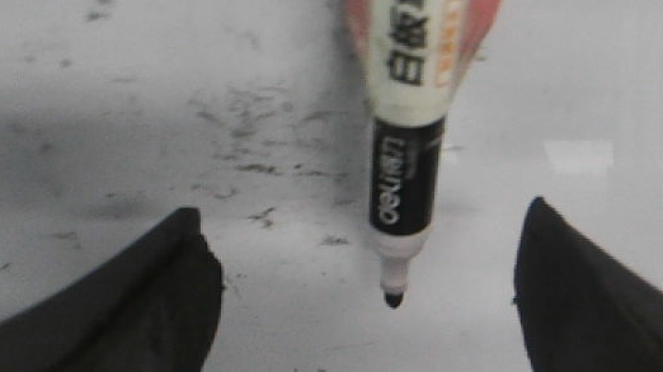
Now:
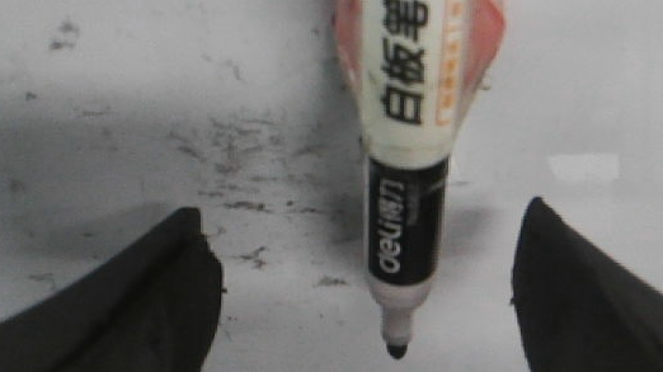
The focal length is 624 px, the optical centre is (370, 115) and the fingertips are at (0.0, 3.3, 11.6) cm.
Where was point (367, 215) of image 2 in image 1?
[369, 172]
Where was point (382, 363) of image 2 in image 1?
[381, 318]
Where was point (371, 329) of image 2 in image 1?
[370, 285]
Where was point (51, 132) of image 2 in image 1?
[83, 97]
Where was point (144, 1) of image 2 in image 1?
out of view
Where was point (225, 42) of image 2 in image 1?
[245, 15]
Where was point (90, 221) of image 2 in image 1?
[114, 182]
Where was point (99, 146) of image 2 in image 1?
[126, 111]
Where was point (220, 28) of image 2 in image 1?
[241, 2]
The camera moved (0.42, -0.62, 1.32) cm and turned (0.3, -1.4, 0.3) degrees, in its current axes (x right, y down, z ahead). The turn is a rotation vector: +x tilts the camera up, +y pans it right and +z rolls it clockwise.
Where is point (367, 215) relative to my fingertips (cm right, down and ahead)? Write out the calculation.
Same point in image 1: (369, 172)
Lens distortion: small
Corrected for the turn = (369, 172) rotated by (-0.3, 1.4, -0.3) degrees = (385, 175)
Parallax in y = 175 - 215 = -40 px
Pixels from centre = 175 - 115 = 60 px
Depth = (focal length * move down - pixels from centre * move ahead) / parallax = (624 * (-0.62) - 60 * 1.32) / (-40) = (-386.88 - 79.2) / (-40) = -466.08 / (-40) = 11.7 cm
Right of the camera = (x - centre x) * depth / focal length = (367 - 370) * 11.7 / 624 = -0.1 cm
Down from the camera = (y - centre y) * depth / focal length = (215 - 115) * 11.7 / 624 = 1.9 cm
Offset = (right, down, depth) - fingertips = (-0.1, 1.9, 11.7) - (0.0, 3.3, 11.6) = (-0.1, -1.4, 0.1) cm
Between the fingers? maybe
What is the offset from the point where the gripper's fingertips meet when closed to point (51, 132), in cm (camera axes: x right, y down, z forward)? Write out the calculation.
Same point in image 1: (83, 97)
Lens distortion: small
Corrected for the turn = (83, 97) rotated by (-0.3, 1.4, -0.3) degrees = (101, 102)
Parallax in x = 101 - 51 = 50 px
Pixels from centre = 101 - 370 = -269 px
Depth = (focal length * move right - pixels from centre * move ahead) / parallax = (624 * 0.42 - (-269) * 1.32) / 50 = (262.08 - (-355.08)) / 50 = 617.16 / 50 = 12.3 cm
Right of the camera = (x - centre x) * depth / focal length = (51 - 370) * 12.3 / 624 = -6.3 cm
Down from the camera = (y - centre y) * depth / focal length = (132 - 115) * 12.3 / 624 = 0.3 cm
Offset = (right, down, depth) - fingertips = (-6.3, 0.3, 12.3) - (0.0, 3.3, 11.6) = (-6.3, -3.0, 0.7) cm
Between the fingers? no
